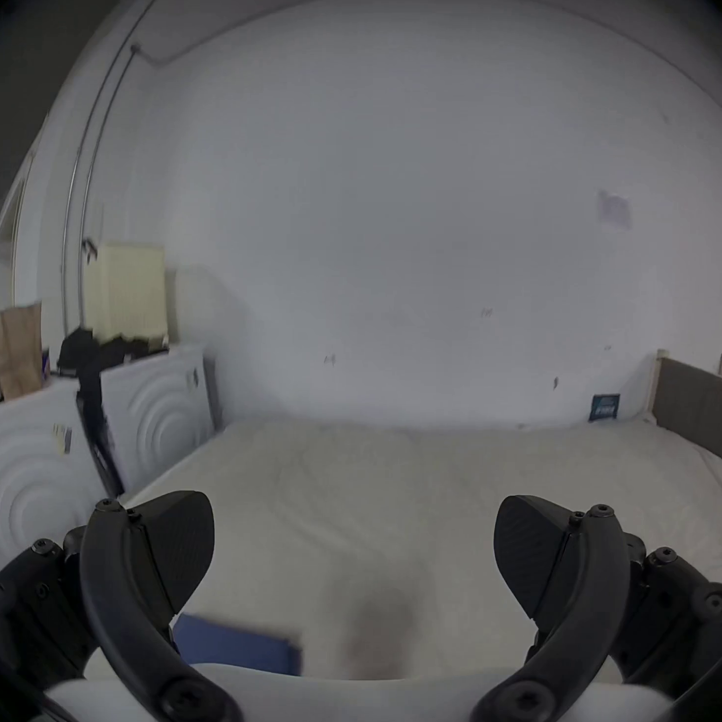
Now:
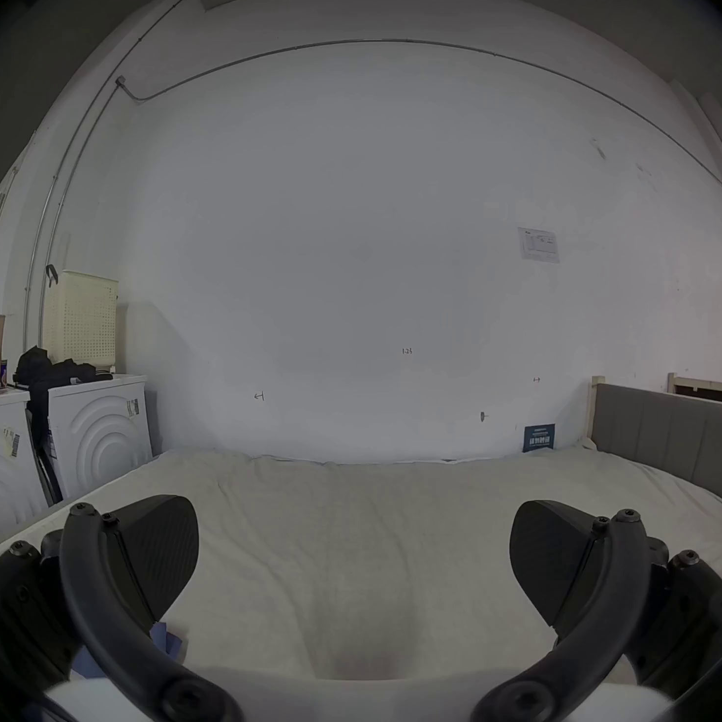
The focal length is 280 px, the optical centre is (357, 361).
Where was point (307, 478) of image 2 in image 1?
[389, 446]
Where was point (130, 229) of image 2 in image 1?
[170, 193]
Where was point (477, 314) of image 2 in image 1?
[555, 277]
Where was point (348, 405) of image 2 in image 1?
[425, 369]
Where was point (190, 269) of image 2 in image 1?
[244, 229]
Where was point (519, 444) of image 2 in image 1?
[586, 412]
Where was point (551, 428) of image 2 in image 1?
[616, 398]
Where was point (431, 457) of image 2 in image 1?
[505, 423]
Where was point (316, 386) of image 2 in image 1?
[392, 348]
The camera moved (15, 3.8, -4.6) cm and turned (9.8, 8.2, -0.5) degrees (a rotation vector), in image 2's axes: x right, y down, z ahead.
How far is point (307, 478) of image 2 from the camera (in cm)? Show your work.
Same point in image 1: (389, 446)
Lens distortion: too large to triangulate
Estimated depth ≈ 91.9 cm
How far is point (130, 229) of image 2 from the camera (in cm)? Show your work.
Same point in image 1: (170, 193)
Lens distortion: too large to triangulate
Estimated depth ≈ 121.6 cm
